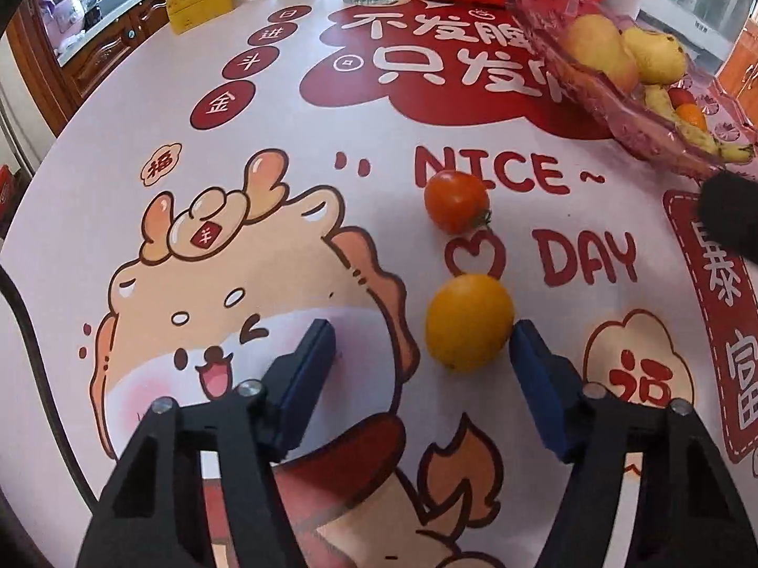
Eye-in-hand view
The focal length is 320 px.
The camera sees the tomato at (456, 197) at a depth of 14 cm.
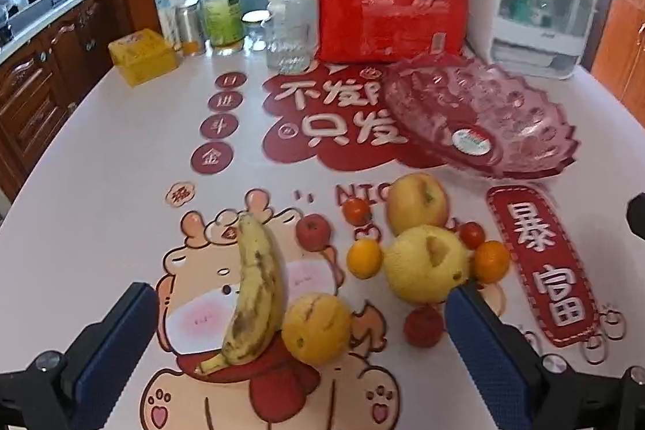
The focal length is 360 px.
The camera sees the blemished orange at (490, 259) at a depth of 28 cm.
